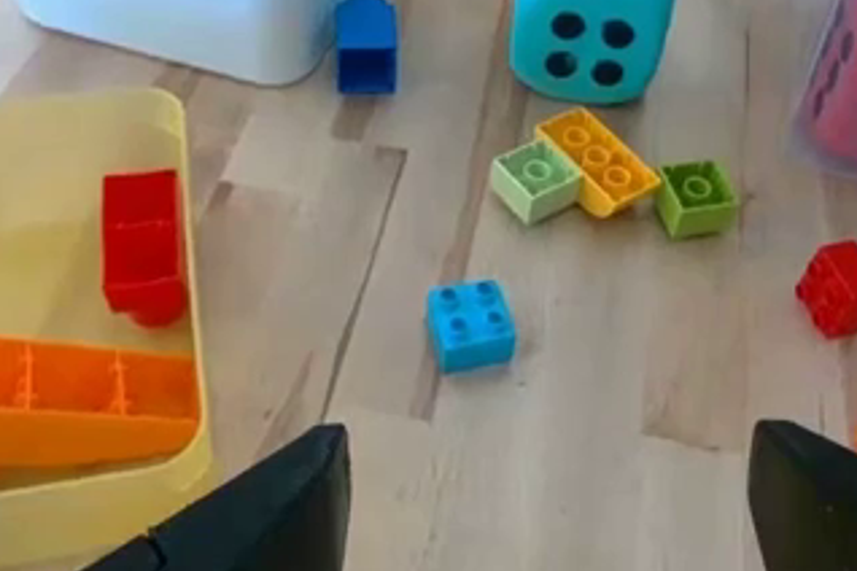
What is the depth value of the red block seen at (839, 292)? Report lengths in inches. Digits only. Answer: 15.5
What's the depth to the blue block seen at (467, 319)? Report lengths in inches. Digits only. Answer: 14.8
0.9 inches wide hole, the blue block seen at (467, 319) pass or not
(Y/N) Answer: N.
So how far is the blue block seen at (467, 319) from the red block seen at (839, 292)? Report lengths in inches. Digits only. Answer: 6.7
